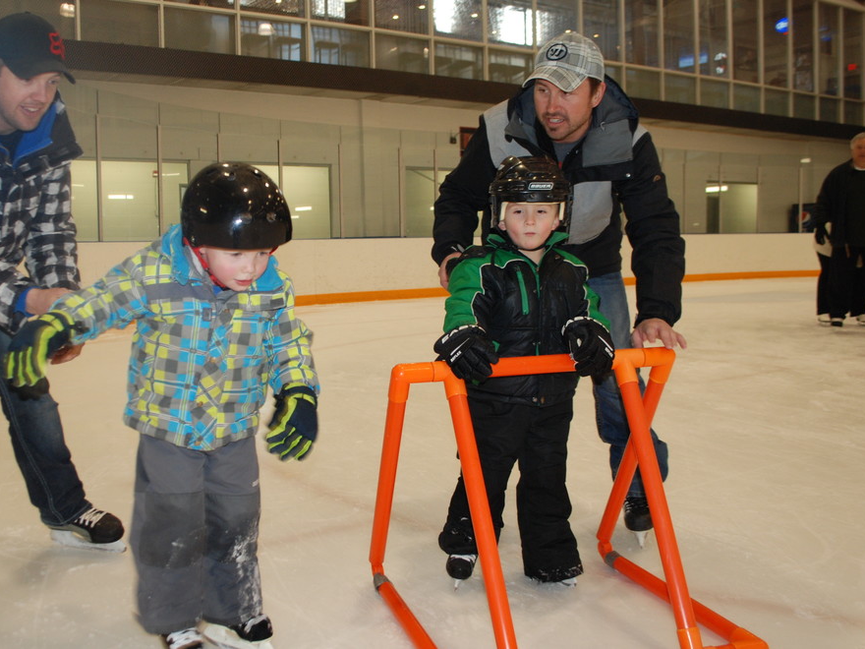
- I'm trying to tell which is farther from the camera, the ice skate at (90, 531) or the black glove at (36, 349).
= ice skate
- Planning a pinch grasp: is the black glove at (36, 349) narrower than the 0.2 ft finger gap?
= no
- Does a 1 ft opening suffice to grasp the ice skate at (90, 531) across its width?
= yes
